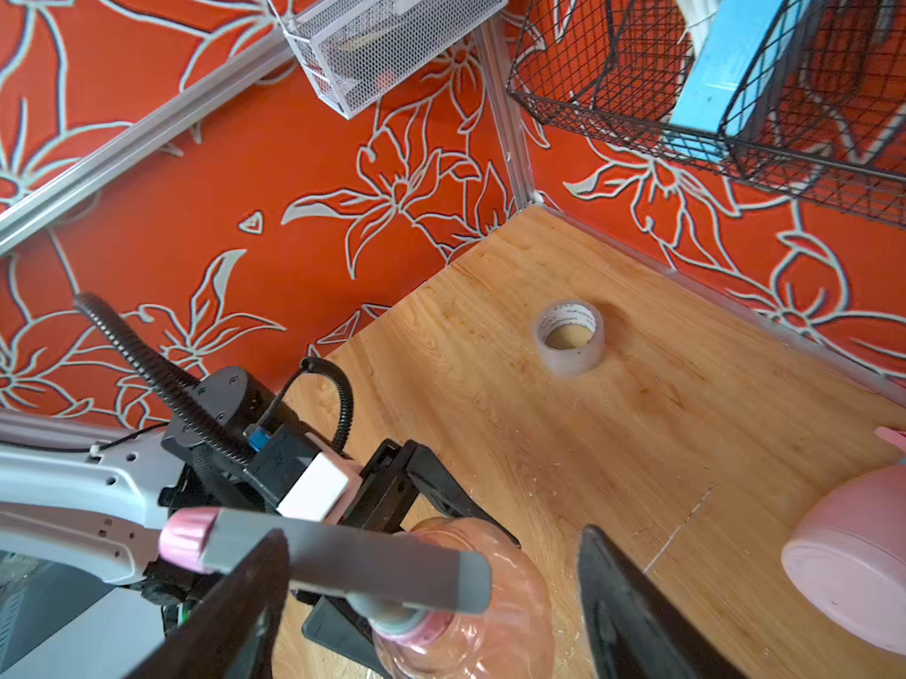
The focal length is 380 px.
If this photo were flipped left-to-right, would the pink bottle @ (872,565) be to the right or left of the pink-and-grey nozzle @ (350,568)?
Left.
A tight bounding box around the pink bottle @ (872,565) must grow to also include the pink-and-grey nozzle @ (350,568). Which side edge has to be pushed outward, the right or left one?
Left.
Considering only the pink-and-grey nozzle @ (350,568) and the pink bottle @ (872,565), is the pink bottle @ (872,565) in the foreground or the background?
The background.
